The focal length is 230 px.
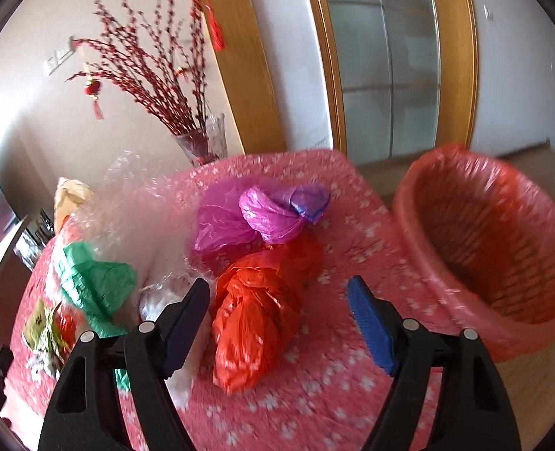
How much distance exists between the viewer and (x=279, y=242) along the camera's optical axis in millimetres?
170

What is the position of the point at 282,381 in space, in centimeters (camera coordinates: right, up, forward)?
(0.3, -10.5, 12.6)

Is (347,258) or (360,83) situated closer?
(347,258)

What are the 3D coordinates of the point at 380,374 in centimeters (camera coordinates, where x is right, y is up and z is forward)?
(6.6, -9.7, 11.3)

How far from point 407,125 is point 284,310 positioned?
1538 millimetres

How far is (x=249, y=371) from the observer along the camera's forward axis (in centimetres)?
9.8

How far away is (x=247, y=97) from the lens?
0.688m

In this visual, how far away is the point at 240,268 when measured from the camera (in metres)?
0.151

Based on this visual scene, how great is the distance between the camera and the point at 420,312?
0.432 feet

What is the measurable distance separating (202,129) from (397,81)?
1.198 meters

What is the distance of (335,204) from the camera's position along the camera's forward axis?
0.741 ft

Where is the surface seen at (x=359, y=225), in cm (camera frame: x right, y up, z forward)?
(7.7, 0.0, 20.2)

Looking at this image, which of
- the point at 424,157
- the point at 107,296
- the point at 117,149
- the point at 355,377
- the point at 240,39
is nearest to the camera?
the point at 355,377

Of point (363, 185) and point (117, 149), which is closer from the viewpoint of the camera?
point (363, 185)

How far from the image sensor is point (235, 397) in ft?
0.397

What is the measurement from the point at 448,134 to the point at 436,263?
5.153 ft

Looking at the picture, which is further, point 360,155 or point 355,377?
point 360,155

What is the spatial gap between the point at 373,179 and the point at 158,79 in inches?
50.99

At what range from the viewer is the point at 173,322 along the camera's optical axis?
0.074 meters

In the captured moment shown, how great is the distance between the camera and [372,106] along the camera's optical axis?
1094mm

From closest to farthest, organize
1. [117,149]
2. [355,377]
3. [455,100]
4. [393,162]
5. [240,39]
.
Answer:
[355,377], [240,39], [117,149], [455,100], [393,162]

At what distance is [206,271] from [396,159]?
1561 mm

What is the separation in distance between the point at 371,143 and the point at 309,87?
71.8cm
